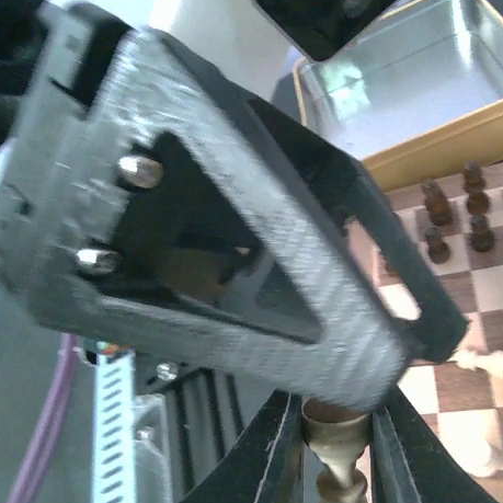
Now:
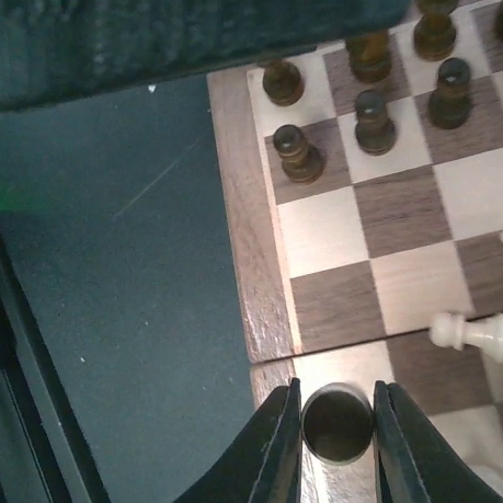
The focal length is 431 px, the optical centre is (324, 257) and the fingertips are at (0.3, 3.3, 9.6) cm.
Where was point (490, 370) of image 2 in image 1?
[494, 387]
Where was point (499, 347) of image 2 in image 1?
[494, 367]
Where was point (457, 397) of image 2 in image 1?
[472, 402]
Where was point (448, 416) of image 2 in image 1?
[465, 412]
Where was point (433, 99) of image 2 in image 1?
[473, 235]
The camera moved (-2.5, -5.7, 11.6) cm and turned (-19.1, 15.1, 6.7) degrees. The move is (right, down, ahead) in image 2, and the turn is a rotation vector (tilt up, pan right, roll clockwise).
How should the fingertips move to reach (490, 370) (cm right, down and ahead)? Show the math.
In image 1: (494, 387)
Lens distortion: small
Without the rotation = (494, 387) rotated by (19.1, -15.1, -6.7) degrees = (373, 223)
Disparity in y = 223 - 370 = -147 px
Pixels from centre = 223 - 257 = -34 px
Depth = (focal length * move down - pixels from centre * move ahead) / disparity = (431 * (-5.7) - (-34) * 11.6) / (-147) = (-2456.7 - (-394.4)) / (-147) = -2062.3 / (-147) = 14.0 cm
Right of the camera = (x - centre x) * depth / focal length = (490 - 324) * 14.0 / 431 = 5.4 cm
Down from the camera = (y - centre y) * depth / focal length = (370 - 257) * 14.0 / 431 = 3.7 cm
From the fingertips = (right, down, depth) - fingertips = (5.4, 3.7, 14.0) - (0.3, 3.3, 9.6) = (5.1, 0.4, 4.4) cm
Between the fingers? no
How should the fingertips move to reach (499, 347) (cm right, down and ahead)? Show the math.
In image 1: (494, 367)
Lens distortion: small
Without the rotation = (494, 367) rotated by (19.1, -15.1, -6.7) degrees = (372, 206)
Disparity in y = 206 - 347 = -141 px
Pixels from centre = 206 - 257 = -51 px
Depth = (focal length * move down - pixels from centre * move ahead) / disparity = (431 * (-5.7) - (-51) * 11.6) / (-141) = (-2456.7 - (-591.6)) / (-141) = -1865.1 / (-141) = 13.2 cm
Right of the camera = (x - centre x) * depth / focal length = (499 - 324) * 13.2 / 431 = 5.4 cm
Down from the camera = (y - centre y) * depth / focal length = (347 - 257) * 13.2 / 431 = 2.8 cm
From the fingertips = (right, down, depth) - fingertips = (5.4, 2.8, 13.2) - (0.3, 3.3, 9.6) = (5.1, -0.5, 3.6) cm
Between the fingers? no
